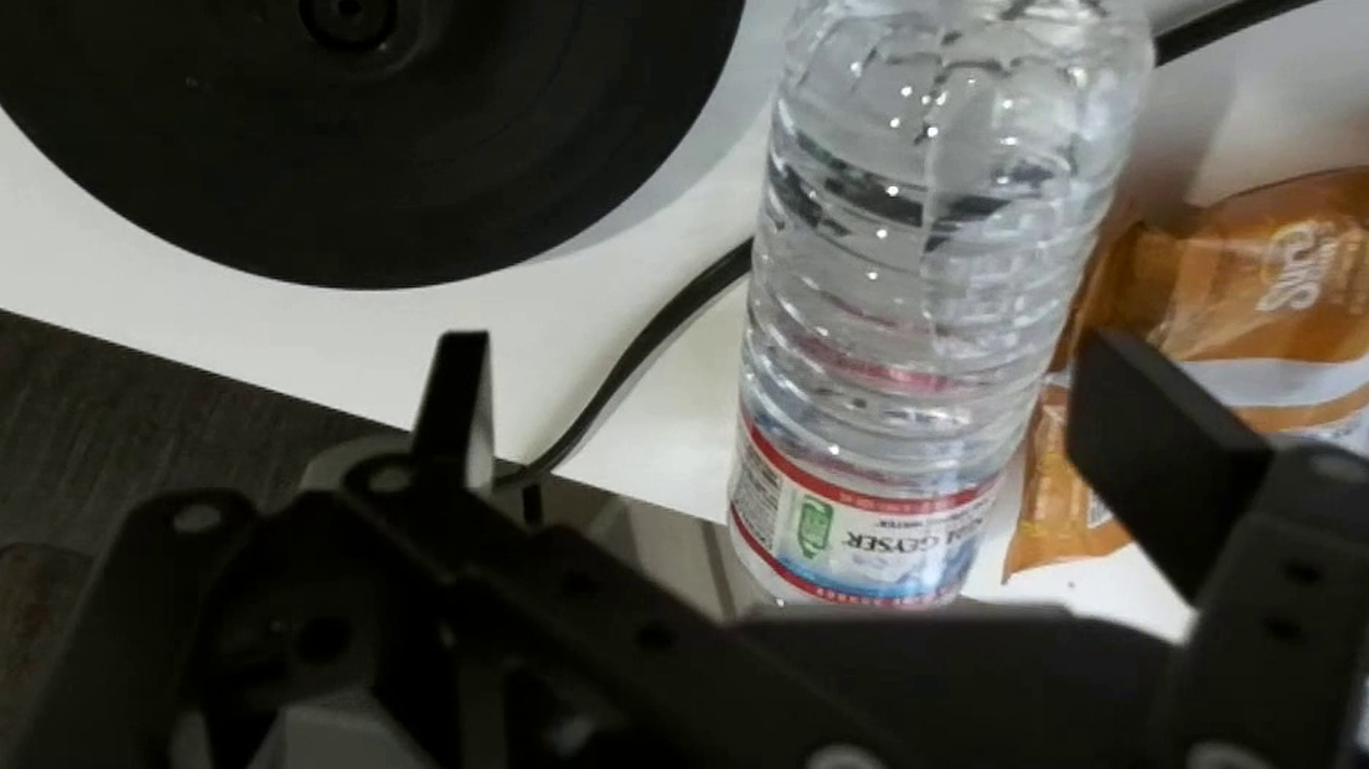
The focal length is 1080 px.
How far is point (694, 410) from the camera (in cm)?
29.5
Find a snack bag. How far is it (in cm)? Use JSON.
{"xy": [1319, 294], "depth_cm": 24.6}
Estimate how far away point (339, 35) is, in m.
0.184
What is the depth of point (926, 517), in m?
0.232
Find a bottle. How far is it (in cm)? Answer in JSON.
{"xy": [967, 47], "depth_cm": 18.1}
